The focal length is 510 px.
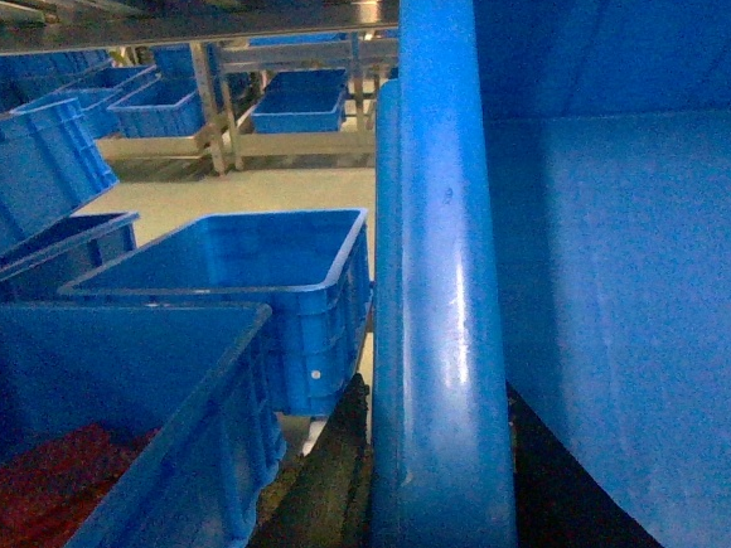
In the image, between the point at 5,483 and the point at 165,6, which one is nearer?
the point at 5,483

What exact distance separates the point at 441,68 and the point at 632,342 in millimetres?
185

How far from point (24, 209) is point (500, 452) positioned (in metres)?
0.870

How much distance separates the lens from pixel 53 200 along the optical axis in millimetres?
822

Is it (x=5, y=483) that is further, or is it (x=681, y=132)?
(x=5, y=483)

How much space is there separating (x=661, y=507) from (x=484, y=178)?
0.189 meters

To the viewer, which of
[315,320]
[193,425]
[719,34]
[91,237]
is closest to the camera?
[719,34]

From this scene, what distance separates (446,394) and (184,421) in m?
0.302

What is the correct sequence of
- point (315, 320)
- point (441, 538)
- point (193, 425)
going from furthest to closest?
1. point (315, 320)
2. point (193, 425)
3. point (441, 538)

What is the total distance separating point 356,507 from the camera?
0.069 meters

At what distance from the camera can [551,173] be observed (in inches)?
10.32

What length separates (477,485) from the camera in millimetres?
68

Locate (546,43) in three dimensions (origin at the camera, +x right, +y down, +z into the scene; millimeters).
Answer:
(86, -110, 239)

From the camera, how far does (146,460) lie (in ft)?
0.976

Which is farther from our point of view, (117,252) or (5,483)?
(117,252)

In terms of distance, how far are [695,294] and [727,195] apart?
0.193 ft

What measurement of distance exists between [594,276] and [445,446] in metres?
0.200

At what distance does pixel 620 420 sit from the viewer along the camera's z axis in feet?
0.717

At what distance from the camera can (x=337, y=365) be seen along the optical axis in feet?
1.990

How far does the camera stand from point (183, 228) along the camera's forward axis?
90.3cm

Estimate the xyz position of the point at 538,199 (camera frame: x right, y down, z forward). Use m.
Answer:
(0.089, -0.038, 0.259)

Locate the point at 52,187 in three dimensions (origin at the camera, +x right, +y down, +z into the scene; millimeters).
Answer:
(-497, -139, 825)

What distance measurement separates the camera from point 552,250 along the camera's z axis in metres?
0.249
